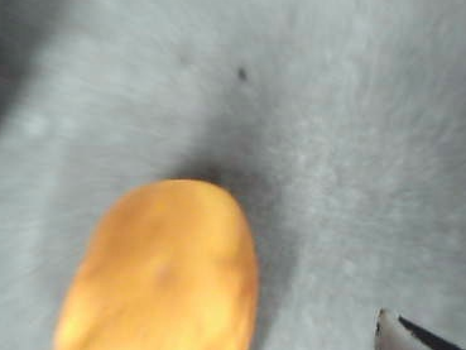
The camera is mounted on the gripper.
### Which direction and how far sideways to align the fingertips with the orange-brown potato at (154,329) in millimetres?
left 7 mm

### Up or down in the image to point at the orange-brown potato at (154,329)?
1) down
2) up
1) down

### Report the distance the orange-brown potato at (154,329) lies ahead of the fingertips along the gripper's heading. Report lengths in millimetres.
20 mm

